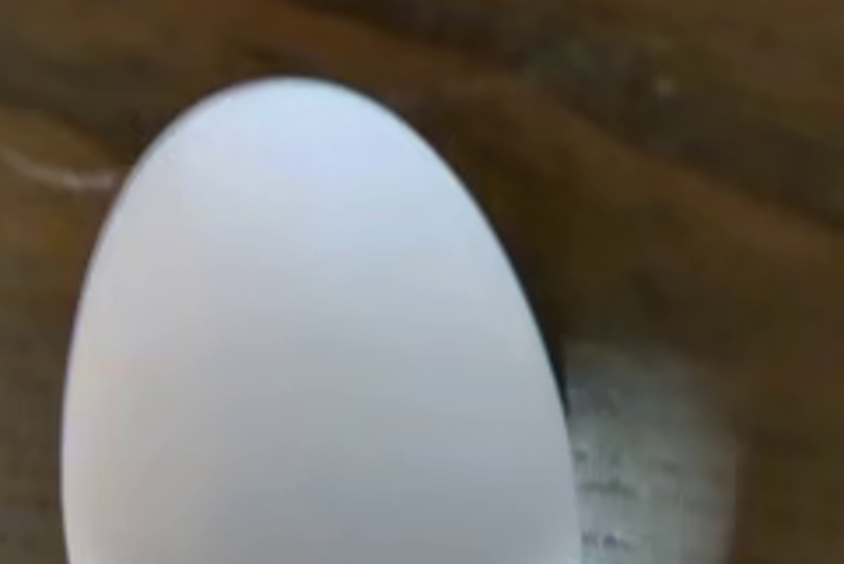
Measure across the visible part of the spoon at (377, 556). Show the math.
True size ≈ 3.4 cm
Opposite edges: (71, 556), (579, 556)
Size in pixels = 579 - 71 = 508 px
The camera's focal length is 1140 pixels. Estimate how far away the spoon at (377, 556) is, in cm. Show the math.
Depth = focal length * true size / size in pixels = 1140 * 3.4 / 508 = 7.6 cm
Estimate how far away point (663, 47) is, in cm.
6.7
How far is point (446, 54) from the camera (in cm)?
6.7
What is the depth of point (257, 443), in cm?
7.0
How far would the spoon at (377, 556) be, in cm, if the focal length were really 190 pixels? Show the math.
Depth = focal length * true size / size in pixels = 190 * 3.4 / 508 = 1.3 cm
